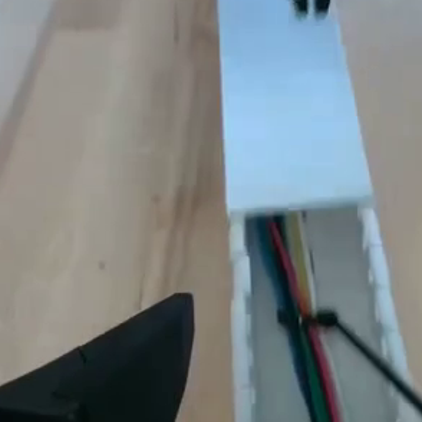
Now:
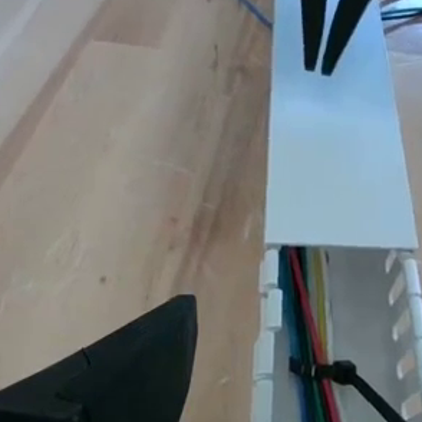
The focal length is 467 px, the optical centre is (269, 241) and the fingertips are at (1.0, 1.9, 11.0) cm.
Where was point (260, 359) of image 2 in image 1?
[236, 324]
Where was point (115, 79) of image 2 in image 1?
[84, 68]
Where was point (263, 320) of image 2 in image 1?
[236, 285]
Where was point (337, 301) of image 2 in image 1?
[317, 252]
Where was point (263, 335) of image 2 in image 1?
[236, 299]
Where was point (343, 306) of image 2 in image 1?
[323, 256]
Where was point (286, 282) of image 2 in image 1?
[265, 242]
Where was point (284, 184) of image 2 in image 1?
[241, 157]
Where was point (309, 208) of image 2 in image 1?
[265, 177]
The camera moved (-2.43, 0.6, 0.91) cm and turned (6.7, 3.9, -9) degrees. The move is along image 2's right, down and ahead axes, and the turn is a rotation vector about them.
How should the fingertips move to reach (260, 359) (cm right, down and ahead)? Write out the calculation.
Same point in image 1: (236, 324)
Lens distortion: small
Without the rotation = (236, 324) rotated by (-6.7, -3.9, 9) degrees = (185, 373)
Parallax in x = 185 − 260 = -75 px
Pixels from centre = 185 − 269 = -84 px
Depth = (focal length × move right − pixels from centre × move ahead) ÷ parallax = (467 × (-2.43) − (-84) × 0.91) ÷ (-75) = (-1134.81 − (-76.44)) ÷ (-75) = -1058.37 ÷ (-75) = 14.1 cm
Right of the camera = (x − centre x) × depth ÷ focal length = (260 − 269) × 14.1 ÷ 467 = -0.3 cm
Down from the camera = (y − centre y) × depth ÷ focal length = (359 − 241) × 14.1 ÷ 467 = 3.6 cm
Offset = (right, down, depth) − fingertips = (-0.3, 3.6, 14.1) − (1.0, 1.9, 11.0) = (-1.3, 1.7, 3.1) cm
Is that point where the fingertips would close? no
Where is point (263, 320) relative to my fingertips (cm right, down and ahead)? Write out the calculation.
Same point in image 1: (236, 285)
Lens distortion: small
Without the rotation = (236, 285) rotated by (-6.7, -3.9, 9) degrees = (192, 333)
Parallax in x = 192 − 263 = -71 px
Pixels from centre = 192 − 269 = -77 px
Depth = (focal length × move right − pixels from centre × move ahead) ÷ parallax = (467 × (-2.43) − (-77) × 0.91) ÷ (-71) = (-1134.81 − (-70.07)) ÷ (-71) = -1064.74 ÷ (-71) = 15.0 cm
Right of the camera = (x − centre x) × depth ÷ focal length = (263 − 269) × 15.0 ÷ 467 = -0.2 cm
Down from the camera = (y − centre y) × depth ÷ focal length = (320 − 241) × 15.0 ÷ 467 = 2.5 cm
Offset = (right, down, depth) − fingertips = (-0.2, 2.5, 15.0) − (1.0, 1.9, 11.0) = (-1.2, 0.6, 4.0) cm
Is that point where the fingertips would close? no
